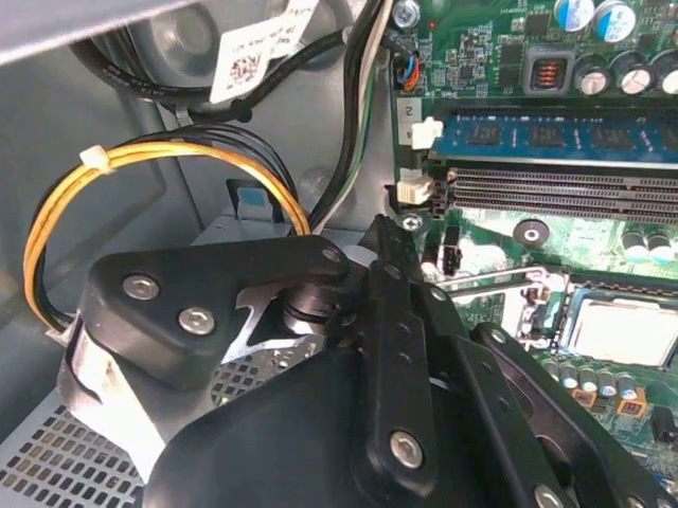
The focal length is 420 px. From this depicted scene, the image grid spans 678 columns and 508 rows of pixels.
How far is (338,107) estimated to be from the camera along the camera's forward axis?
157 millimetres

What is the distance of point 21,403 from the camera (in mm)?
145

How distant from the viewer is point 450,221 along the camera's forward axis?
15.7 centimetres

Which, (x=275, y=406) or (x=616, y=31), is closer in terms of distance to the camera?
(x=275, y=406)

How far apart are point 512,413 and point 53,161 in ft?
0.537

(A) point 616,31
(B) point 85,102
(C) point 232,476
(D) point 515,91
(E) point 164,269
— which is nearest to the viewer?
(C) point 232,476

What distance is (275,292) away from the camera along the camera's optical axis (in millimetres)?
101

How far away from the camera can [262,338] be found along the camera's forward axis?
0.106 metres

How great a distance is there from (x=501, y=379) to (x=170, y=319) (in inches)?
2.64

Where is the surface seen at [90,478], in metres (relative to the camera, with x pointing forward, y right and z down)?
(0.114, -0.068, 0.063)

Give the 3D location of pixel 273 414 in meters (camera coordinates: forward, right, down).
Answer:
(0.066, -0.010, 0.026)

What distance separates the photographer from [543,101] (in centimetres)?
11.8

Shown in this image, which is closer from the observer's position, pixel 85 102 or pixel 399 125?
pixel 399 125

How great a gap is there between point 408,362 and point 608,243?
4.15 inches

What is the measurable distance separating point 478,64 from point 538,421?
0.098m

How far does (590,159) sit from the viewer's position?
9.7 cm

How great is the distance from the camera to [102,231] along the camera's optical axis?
6.87 inches

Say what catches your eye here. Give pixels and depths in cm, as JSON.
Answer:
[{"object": "cpu", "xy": [625, 331], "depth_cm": 16.3}]
